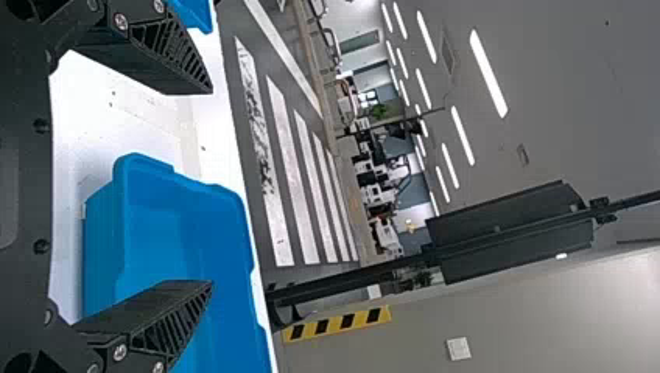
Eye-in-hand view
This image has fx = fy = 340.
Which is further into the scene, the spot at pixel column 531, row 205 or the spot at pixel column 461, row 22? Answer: the spot at pixel column 461, row 22
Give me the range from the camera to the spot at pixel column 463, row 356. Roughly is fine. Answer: It's about 2.1 m away.
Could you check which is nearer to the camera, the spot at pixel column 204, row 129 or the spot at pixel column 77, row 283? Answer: The spot at pixel column 77, row 283 is closer.
